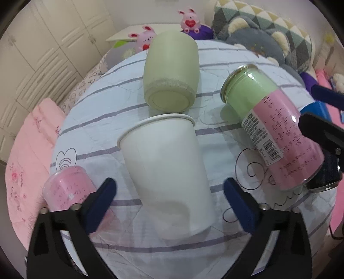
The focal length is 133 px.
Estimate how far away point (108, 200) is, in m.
0.090
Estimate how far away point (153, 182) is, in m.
0.087
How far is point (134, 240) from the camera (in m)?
0.113
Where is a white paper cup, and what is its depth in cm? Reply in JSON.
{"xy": [167, 176], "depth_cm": 8.6}
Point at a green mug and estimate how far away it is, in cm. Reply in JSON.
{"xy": [171, 73], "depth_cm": 12.3}
